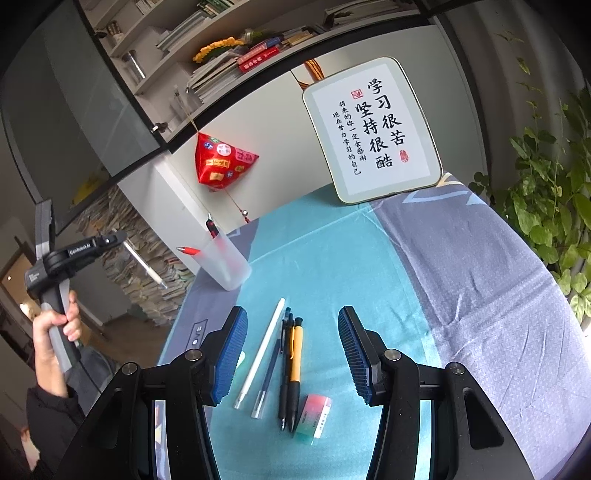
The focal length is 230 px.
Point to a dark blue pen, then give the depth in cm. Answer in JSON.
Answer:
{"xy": [267, 376], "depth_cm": 21.7}

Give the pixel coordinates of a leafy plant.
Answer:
[546,192]

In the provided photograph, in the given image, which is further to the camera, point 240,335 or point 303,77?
point 303,77

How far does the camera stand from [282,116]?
587mm

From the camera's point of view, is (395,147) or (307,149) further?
(307,149)

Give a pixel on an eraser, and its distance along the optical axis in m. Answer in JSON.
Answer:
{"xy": [314, 415], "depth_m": 0.156}

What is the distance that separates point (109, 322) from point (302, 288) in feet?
12.09

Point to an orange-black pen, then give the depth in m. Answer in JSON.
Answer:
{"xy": [295, 369], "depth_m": 0.205}

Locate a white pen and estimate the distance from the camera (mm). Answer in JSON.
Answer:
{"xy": [262, 350], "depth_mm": 248}

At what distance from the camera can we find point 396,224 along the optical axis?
0.29 metres

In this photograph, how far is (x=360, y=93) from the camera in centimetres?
30.1

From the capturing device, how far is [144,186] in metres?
0.69

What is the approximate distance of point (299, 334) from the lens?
23.8 cm

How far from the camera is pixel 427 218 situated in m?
0.27

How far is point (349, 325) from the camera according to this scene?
3.98 inches

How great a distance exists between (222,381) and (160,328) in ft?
6.21

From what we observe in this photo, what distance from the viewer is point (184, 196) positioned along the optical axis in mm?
744

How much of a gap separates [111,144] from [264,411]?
0.77 metres

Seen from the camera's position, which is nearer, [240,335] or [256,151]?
[240,335]

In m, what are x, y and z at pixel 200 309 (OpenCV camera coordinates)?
(-0.176, 0.108, 0.397)

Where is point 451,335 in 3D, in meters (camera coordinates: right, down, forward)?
(0.134, 0.070, 0.150)

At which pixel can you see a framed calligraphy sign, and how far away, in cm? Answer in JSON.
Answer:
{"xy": [372, 129], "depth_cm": 31.7}

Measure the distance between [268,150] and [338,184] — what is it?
1.228 ft
